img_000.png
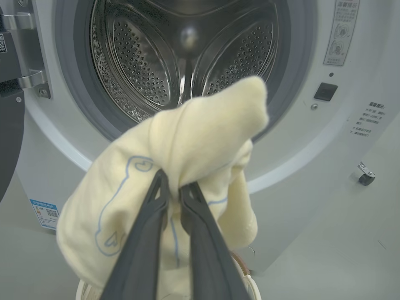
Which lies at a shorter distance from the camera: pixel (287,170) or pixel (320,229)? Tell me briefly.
Pixel (287,170), it seems.

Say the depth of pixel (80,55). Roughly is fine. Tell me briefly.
Estimated at 273 mm.

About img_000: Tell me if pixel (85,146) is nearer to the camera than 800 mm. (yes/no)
Yes.

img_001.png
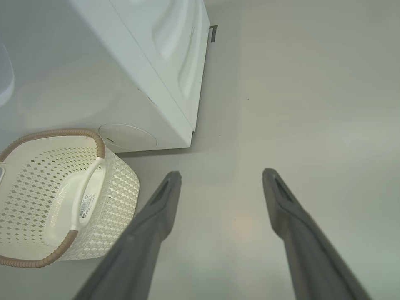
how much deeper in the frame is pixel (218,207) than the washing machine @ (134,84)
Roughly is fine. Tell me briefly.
Roughly 104 mm farther from the camera.

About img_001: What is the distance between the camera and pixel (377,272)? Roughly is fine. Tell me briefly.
261 mm or so.

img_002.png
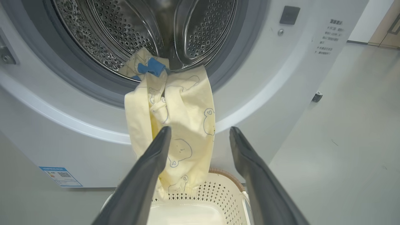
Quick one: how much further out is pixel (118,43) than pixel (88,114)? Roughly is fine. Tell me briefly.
That's about 251 mm.

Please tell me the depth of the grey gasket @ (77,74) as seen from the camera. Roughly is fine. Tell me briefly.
The camera is 231 mm from the grey gasket @ (77,74).

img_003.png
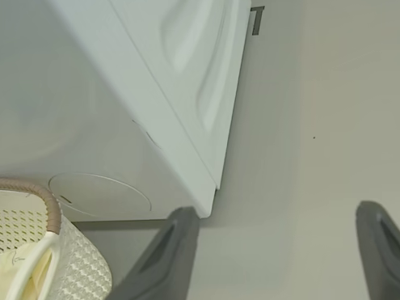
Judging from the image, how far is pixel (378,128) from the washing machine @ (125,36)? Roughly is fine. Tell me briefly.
Straight line: 343 mm.

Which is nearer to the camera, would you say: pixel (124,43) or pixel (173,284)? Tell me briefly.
That would be pixel (173,284).

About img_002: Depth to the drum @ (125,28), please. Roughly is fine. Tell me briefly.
I'd estimate 508 mm.

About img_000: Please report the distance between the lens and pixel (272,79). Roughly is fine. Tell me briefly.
Roughly 303 mm.

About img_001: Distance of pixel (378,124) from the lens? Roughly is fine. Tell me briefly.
Estimated at 349 mm.

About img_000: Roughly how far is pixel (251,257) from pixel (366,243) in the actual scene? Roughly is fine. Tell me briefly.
About 489 mm.

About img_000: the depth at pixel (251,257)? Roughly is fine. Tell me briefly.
That's 516 mm.

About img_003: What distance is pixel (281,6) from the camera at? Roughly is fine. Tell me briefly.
That's 721 mm.

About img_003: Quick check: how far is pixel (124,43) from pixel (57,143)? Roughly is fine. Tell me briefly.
It's about 120 mm.

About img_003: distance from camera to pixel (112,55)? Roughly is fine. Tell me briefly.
319 mm.

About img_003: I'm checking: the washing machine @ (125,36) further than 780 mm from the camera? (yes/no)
No.

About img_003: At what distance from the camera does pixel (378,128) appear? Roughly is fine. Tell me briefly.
It's about 500 mm away.

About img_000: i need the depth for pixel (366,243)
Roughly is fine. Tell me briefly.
Somewhere near 736 mm.

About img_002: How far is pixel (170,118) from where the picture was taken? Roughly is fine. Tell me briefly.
It's 252 mm away.

